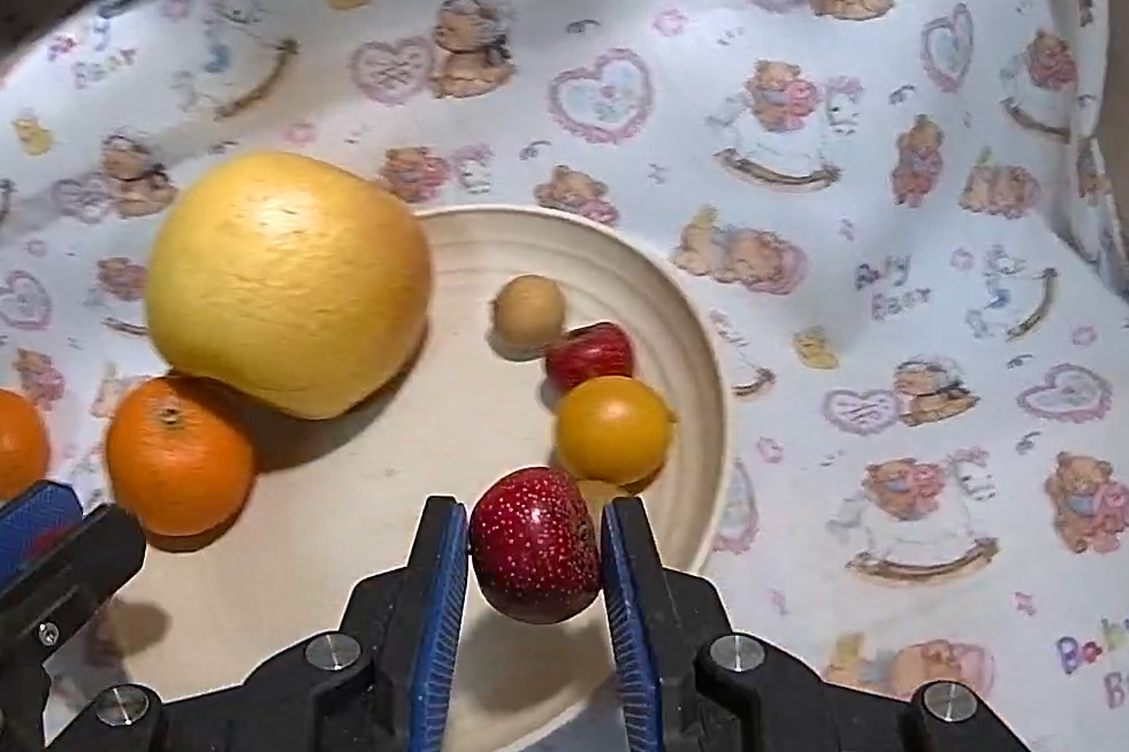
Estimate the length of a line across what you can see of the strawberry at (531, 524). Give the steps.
Actual span ≈ 2.8 cm
Edges: (525, 468), (542, 625)
Span in the image = √((542 − 525)² + (625 − 468)²) = 158 px
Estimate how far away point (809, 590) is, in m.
0.162
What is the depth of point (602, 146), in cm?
24.1
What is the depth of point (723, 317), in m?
0.248
